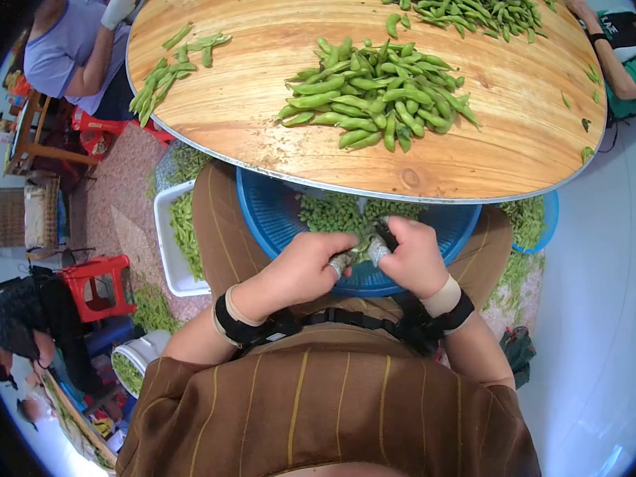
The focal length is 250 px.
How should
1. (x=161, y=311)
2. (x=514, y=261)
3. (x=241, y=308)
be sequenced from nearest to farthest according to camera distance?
(x=241, y=308)
(x=514, y=261)
(x=161, y=311)

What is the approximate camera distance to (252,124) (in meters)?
0.24

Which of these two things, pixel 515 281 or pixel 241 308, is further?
pixel 515 281

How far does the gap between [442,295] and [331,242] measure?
0.15 metres

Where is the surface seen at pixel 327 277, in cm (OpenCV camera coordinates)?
(1.0, 4.1, 25.5)

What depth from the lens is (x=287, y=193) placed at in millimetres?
507

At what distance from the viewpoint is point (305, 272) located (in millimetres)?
247

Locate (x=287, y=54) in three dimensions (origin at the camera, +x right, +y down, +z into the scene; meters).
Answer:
(-0.041, -0.218, 0.230)

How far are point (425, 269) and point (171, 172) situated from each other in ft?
4.04

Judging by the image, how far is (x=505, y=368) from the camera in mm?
232

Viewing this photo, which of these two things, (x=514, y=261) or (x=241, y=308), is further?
(x=514, y=261)

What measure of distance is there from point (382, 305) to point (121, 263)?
139.0cm

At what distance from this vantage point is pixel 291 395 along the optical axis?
0.16 m

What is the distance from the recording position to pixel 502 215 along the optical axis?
1.124 feet

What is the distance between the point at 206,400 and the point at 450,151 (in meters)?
0.33

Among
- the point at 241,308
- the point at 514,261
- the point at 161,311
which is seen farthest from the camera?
the point at 161,311

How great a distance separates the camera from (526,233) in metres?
0.73

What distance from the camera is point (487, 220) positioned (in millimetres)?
355

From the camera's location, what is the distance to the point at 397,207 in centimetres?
47.8

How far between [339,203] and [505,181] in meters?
0.33

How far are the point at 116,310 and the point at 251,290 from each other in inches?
57.01

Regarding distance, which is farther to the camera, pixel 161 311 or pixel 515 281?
pixel 161 311

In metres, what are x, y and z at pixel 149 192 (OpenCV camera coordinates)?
(-0.913, -0.238, 1.071)
